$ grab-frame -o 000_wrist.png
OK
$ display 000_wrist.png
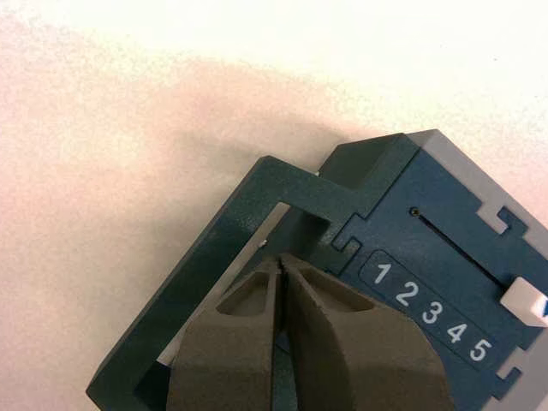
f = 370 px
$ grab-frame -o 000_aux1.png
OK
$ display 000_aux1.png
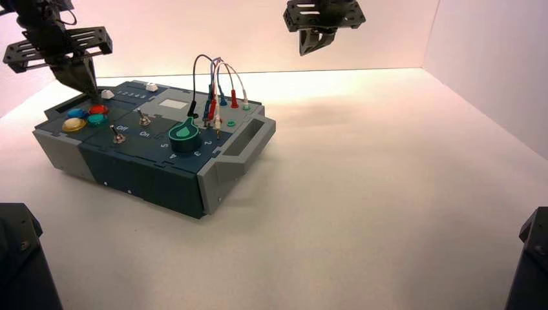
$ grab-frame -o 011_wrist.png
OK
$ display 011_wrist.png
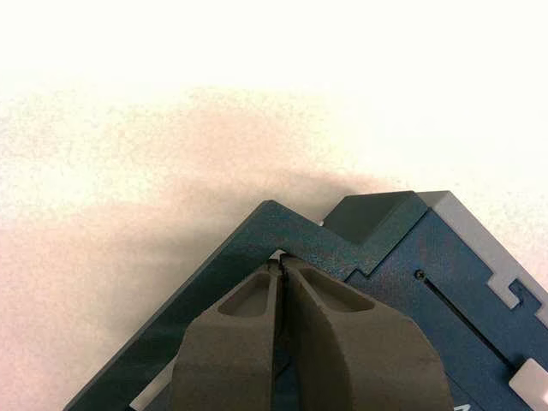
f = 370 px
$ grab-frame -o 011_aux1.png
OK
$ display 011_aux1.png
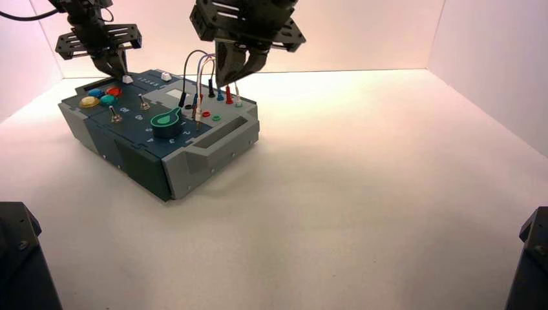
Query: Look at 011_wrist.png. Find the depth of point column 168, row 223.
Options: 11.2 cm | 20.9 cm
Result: 20.9 cm
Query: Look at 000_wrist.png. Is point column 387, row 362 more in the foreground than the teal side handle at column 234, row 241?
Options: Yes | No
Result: Yes
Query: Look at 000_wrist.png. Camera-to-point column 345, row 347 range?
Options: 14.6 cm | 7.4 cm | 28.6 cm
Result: 7.4 cm
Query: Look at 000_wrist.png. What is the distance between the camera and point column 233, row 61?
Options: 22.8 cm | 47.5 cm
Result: 22.8 cm
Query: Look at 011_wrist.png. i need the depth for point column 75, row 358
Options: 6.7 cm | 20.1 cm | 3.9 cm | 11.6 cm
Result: 20.1 cm
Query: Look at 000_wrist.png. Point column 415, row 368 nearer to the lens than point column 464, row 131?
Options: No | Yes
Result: Yes
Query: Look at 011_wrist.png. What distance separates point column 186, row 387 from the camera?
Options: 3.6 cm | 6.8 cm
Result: 6.8 cm
